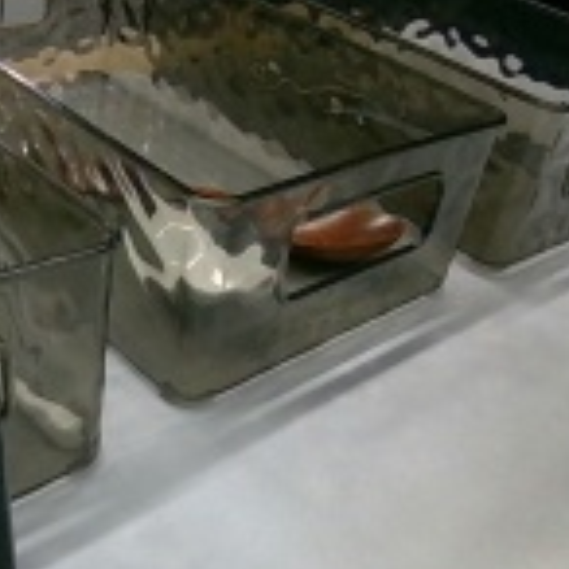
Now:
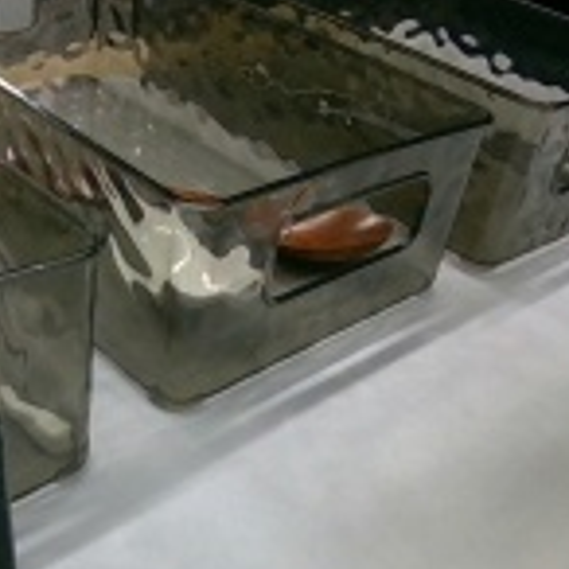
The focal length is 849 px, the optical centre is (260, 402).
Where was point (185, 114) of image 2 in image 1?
[195, 111]
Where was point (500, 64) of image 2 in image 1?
[511, 65]
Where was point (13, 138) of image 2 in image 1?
[28, 131]
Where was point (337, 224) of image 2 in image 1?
[347, 223]
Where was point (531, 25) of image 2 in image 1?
[543, 26]
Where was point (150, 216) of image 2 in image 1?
[163, 212]
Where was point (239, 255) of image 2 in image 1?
[253, 252]
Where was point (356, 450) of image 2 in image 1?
[366, 448]
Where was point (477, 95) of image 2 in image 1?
[490, 95]
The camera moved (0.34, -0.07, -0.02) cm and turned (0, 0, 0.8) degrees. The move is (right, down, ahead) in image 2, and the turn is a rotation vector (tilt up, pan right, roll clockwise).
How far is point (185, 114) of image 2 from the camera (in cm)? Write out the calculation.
Match in image 1: (195, 111)
Lens distortion: small
With the camera's turn undone = (195, 111) rotated by (0, 0, -0.8) degrees = (191, 112)
Parallax in x = 191 - 185 = 6 px, too small to triangulate
Depth ~ 45.6 cm
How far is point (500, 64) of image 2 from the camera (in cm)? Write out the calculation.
Match in image 1: (511, 65)
Lens distortion: small
With the camera's turn undone = (511, 65) rotated by (0, 0, -0.8) degrees = (506, 62)
Parallax in x = 506 - 500 = 6 px, too small to triangulate
Depth ~ 49.3 cm
